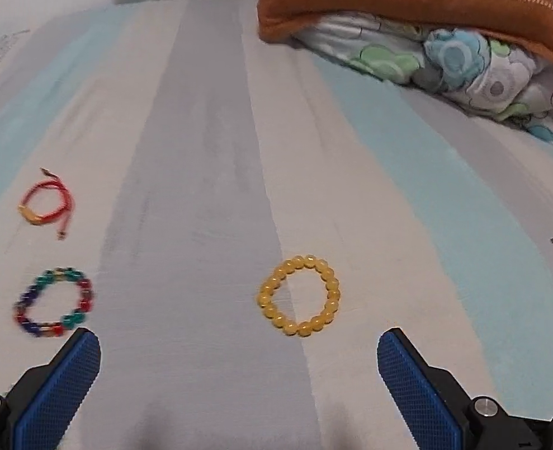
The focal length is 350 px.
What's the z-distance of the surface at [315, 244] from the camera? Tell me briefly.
Maybe 11.7 inches.
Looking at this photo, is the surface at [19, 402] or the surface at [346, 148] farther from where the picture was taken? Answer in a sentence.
The surface at [346, 148] lies farther out.
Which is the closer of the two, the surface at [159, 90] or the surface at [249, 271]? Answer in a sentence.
The surface at [249, 271] is nearer.
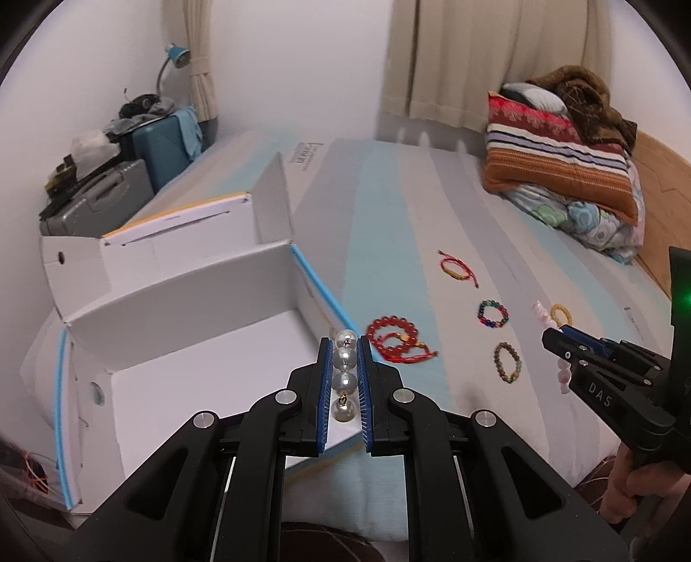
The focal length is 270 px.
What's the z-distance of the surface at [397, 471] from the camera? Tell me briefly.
Maybe 9.5 inches.
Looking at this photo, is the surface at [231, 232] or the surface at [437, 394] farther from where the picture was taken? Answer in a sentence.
The surface at [231, 232] lies farther out.
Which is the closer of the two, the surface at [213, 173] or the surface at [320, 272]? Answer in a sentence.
The surface at [320, 272] is nearer.
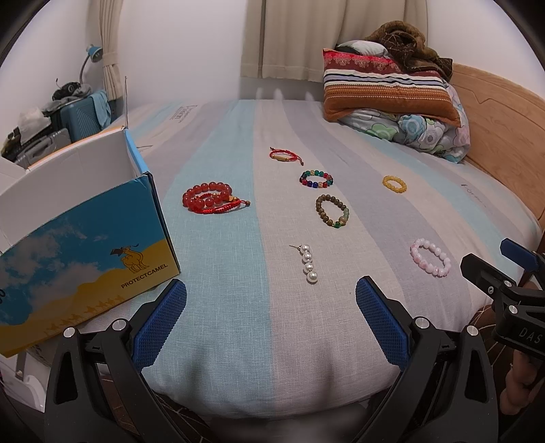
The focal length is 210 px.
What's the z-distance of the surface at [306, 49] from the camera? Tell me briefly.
Maybe 34.5 inches.
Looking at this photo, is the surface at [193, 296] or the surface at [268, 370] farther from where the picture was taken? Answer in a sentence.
The surface at [193, 296] lies farther out.
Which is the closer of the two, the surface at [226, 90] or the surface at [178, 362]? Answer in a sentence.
The surface at [178, 362] is nearer.
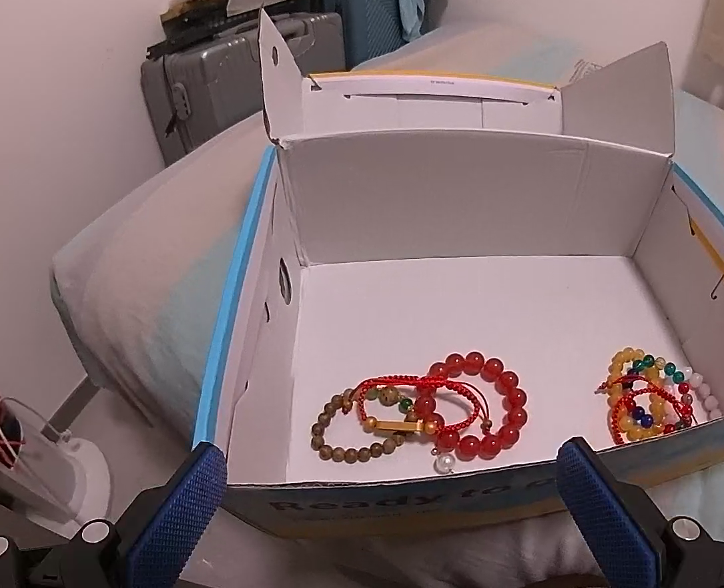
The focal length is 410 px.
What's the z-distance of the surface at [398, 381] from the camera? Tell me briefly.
Maybe 10.1 inches.
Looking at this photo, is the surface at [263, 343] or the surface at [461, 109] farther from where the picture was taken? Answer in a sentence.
The surface at [461, 109] lies farther out.
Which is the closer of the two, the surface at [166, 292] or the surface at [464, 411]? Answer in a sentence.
The surface at [464, 411] is nearer.
